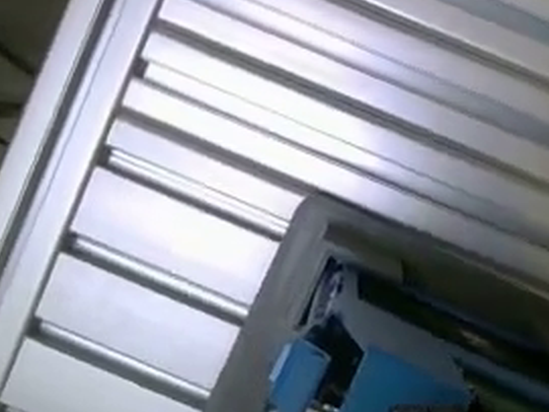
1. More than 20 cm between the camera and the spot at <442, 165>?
Yes.
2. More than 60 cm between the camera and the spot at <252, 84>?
No.
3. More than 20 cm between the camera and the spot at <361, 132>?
Yes.
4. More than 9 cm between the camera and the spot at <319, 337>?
Yes.
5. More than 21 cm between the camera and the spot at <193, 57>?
Yes.
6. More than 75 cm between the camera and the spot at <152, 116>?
No.
